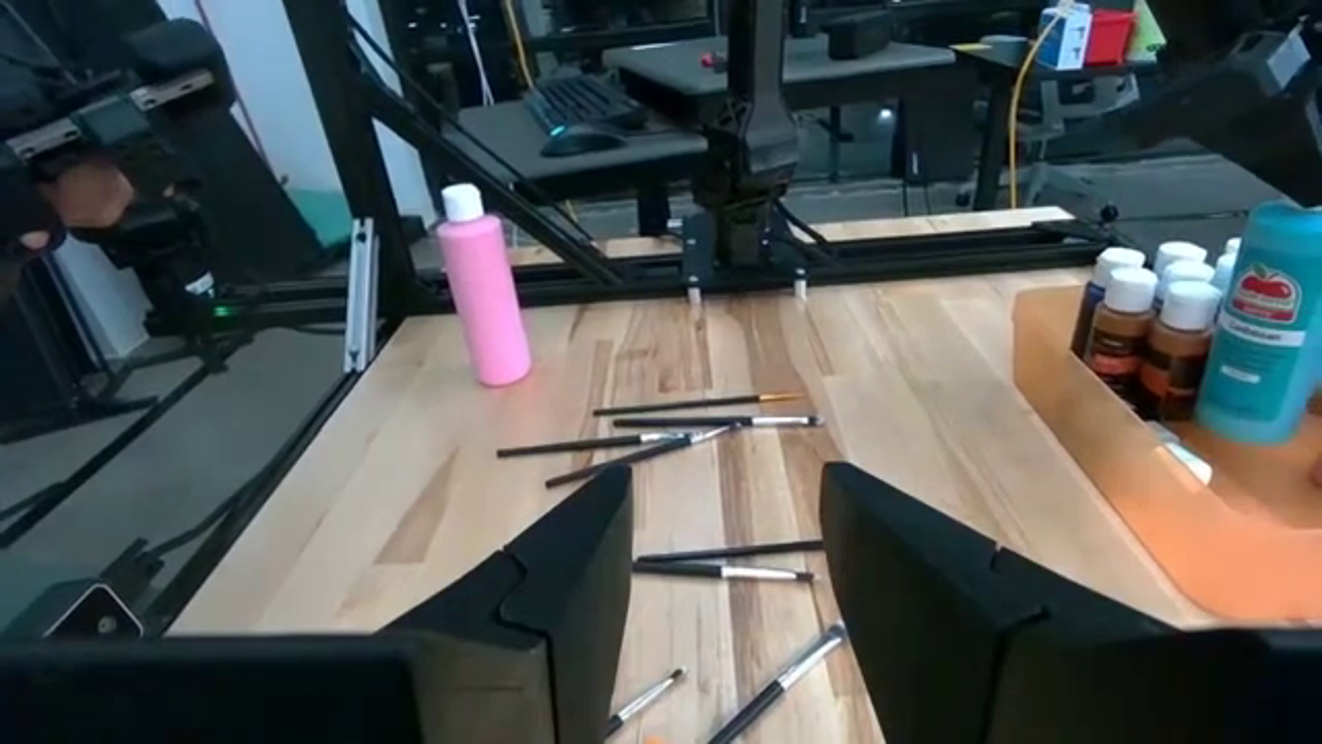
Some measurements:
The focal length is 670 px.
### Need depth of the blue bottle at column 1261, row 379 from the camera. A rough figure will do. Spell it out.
thirty-seven centimetres

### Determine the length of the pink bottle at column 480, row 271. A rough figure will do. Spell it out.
sixteen centimetres

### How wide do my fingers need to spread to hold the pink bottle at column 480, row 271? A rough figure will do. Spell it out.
five centimetres

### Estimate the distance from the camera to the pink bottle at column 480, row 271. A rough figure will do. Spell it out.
fifty-two centimetres

